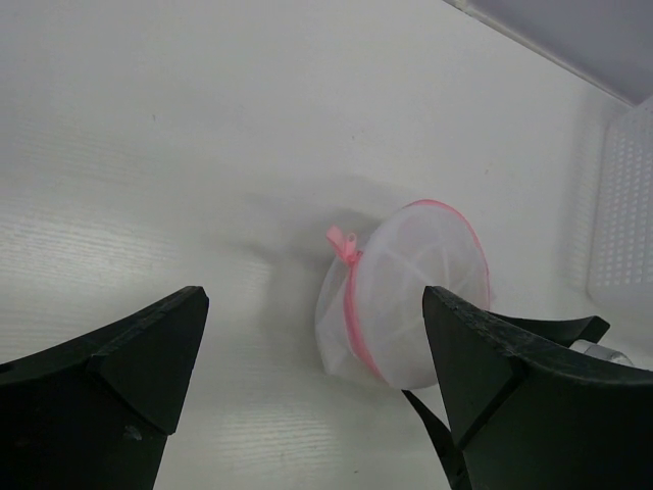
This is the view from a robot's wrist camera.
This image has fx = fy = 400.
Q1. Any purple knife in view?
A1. no

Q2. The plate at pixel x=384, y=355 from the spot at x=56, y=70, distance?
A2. not in this picture

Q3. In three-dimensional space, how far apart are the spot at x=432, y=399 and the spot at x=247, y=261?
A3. approx. 24.0cm

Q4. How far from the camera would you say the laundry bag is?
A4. approx. 29.2cm

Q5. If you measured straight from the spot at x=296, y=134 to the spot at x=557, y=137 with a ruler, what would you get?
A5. approx. 38.4cm

